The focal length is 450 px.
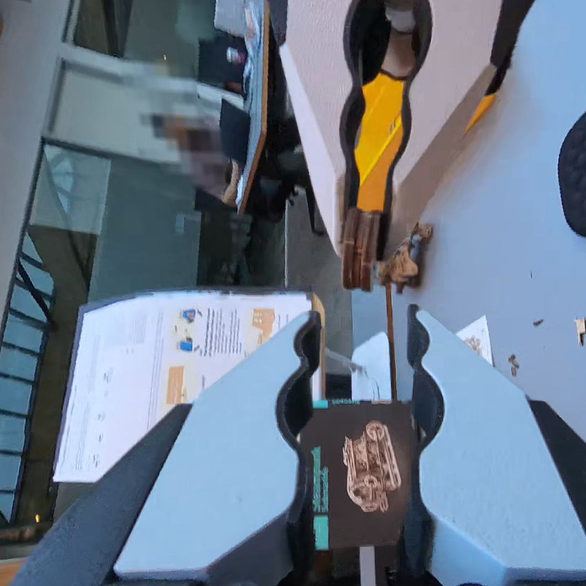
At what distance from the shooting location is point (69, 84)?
5.373m

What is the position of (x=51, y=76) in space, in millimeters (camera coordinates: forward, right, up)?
(5316, -2307, 2075)

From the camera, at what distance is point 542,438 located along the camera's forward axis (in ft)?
0.245

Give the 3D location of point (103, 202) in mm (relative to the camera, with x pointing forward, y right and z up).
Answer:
(4969, -1782, 816)

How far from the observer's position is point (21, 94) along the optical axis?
513.8 centimetres

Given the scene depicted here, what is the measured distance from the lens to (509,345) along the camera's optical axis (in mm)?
463

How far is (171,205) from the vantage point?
5.124 metres

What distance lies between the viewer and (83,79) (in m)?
5.449

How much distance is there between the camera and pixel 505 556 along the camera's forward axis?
0.055 m

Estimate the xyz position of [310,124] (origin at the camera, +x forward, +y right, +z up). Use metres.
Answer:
(0.146, 0.008, 0.049)

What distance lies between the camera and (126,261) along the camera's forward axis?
4.733m

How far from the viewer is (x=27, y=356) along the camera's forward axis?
4.361 m
